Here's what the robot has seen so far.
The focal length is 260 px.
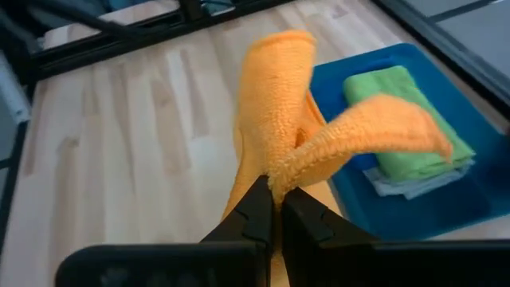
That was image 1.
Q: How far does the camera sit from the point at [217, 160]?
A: 38.8cm
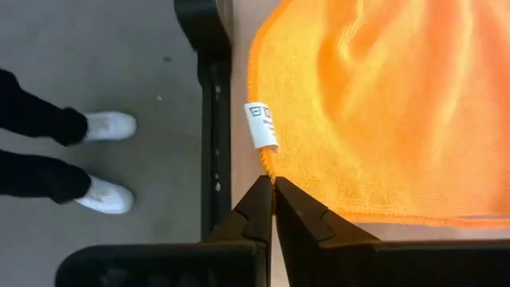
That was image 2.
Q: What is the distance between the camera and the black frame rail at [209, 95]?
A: 18.2cm
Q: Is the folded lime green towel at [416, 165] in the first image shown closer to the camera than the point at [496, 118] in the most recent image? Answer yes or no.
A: no
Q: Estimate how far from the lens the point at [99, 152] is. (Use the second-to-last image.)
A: 42.3cm
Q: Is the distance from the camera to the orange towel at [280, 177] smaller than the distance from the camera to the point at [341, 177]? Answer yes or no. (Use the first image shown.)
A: yes
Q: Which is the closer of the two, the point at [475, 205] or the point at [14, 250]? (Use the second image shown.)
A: the point at [475, 205]
